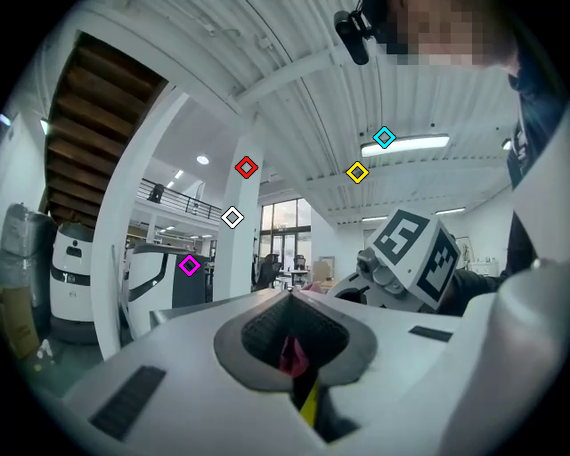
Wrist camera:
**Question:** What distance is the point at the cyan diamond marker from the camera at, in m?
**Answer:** 1.45

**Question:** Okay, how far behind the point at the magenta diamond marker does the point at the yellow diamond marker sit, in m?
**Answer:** 0.78

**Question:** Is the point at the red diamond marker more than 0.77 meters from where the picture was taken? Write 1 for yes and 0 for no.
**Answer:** 1

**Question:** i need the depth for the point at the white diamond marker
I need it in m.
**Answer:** 1.05

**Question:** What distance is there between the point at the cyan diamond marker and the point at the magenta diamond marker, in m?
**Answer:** 2.77

